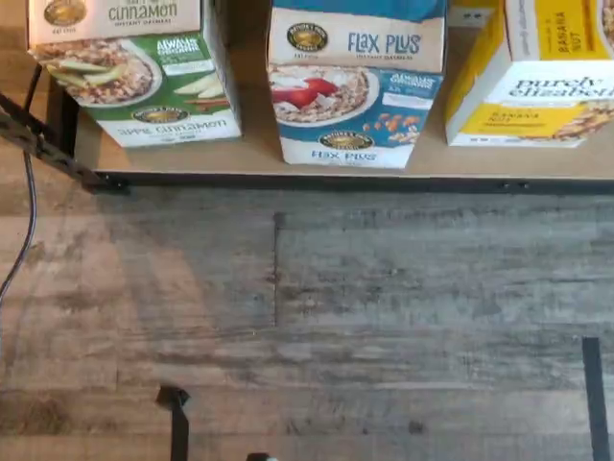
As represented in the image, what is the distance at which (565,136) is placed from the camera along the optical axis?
56.3 cm

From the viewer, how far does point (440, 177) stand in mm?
605

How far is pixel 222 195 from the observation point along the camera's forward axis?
68.2 cm

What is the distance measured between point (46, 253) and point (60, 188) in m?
0.078

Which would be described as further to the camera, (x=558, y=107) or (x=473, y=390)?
(x=473, y=390)

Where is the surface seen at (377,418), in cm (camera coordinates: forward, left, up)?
(64.2, -6.9, -19.6)

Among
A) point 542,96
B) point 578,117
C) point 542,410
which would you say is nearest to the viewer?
point 542,96

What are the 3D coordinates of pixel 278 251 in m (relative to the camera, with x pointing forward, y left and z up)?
(0.670, 0.043, -0.012)

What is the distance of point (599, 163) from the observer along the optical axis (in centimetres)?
60.2

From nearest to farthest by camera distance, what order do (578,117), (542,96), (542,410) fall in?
(542,96) < (578,117) < (542,410)

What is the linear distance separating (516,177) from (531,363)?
0.209 metres

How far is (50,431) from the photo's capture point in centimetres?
65.0

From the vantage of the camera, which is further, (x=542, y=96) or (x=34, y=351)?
(x=34, y=351)

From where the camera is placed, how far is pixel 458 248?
66.7cm

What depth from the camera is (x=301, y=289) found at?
0.663m

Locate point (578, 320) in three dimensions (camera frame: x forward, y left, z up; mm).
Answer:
(653, -296, -89)

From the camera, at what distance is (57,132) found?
570 mm

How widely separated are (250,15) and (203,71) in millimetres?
208

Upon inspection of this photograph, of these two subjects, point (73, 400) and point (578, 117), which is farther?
point (73, 400)

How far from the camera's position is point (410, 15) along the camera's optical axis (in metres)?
0.414

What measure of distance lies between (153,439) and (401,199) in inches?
15.35

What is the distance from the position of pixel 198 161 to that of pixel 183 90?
13.0 cm

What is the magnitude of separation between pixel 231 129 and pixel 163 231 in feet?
0.559
